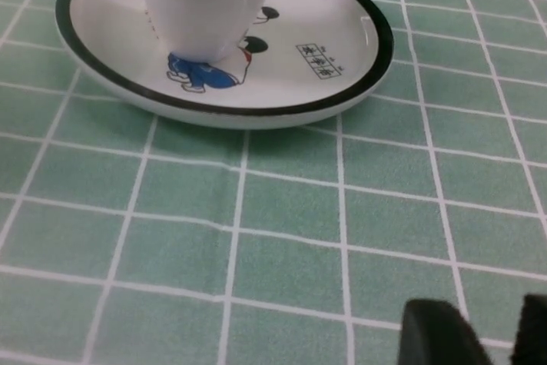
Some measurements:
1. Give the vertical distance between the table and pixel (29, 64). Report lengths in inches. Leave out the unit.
0
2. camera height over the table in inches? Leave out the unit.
9
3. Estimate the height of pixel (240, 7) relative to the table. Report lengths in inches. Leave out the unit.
2
